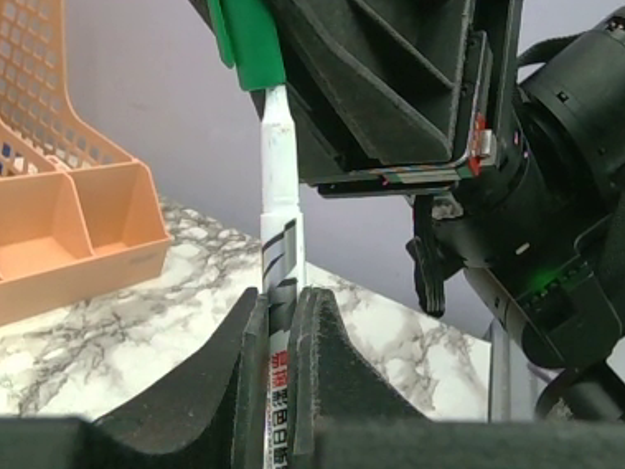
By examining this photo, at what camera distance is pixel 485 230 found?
275 millimetres

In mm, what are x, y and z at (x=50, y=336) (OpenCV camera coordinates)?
(-198, 76, 489)

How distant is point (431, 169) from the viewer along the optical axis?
0.188 m

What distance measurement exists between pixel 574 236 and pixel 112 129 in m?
0.618

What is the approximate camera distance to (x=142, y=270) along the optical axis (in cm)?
57.8

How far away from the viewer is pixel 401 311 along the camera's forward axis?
0.702 m

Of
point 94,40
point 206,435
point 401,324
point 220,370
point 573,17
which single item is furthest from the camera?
point 94,40

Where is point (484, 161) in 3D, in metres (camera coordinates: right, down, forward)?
(0.051, -0.022, 0.192)

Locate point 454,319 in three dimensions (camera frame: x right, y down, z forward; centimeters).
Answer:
(16.4, 9.8, 74.9)

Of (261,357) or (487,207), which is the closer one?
(261,357)

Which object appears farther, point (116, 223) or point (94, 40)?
point (94, 40)

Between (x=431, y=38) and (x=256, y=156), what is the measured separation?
1.788 ft

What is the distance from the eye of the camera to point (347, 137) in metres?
0.187

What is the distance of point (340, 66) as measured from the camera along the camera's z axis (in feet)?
0.514

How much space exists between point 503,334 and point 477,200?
518mm

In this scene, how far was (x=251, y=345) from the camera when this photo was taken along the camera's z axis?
10.6 cm

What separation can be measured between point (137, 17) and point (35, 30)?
0.120 m

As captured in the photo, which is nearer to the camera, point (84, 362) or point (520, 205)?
point (520, 205)

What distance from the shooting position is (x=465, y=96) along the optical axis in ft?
0.634

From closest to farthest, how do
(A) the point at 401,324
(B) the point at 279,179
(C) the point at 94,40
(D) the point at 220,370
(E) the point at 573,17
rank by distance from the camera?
(D) the point at 220,370, (B) the point at 279,179, (E) the point at 573,17, (A) the point at 401,324, (C) the point at 94,40

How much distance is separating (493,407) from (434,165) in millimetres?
471

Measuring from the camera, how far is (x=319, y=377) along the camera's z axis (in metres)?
0.092

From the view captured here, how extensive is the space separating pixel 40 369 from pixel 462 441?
47.6 centimetres
